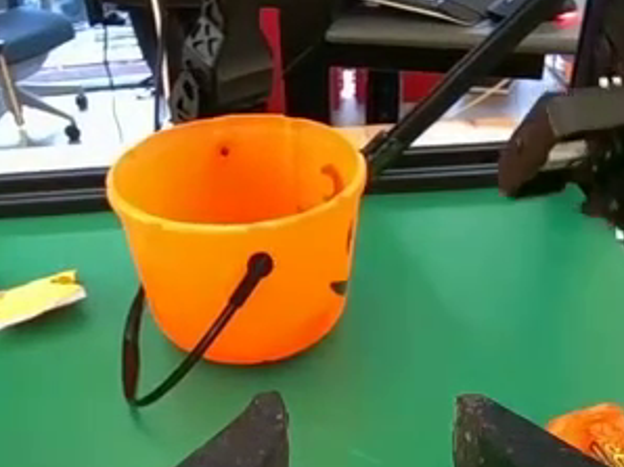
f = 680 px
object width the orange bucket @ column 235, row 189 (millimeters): 147
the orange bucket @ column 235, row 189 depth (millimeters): 561
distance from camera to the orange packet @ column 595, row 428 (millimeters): 410
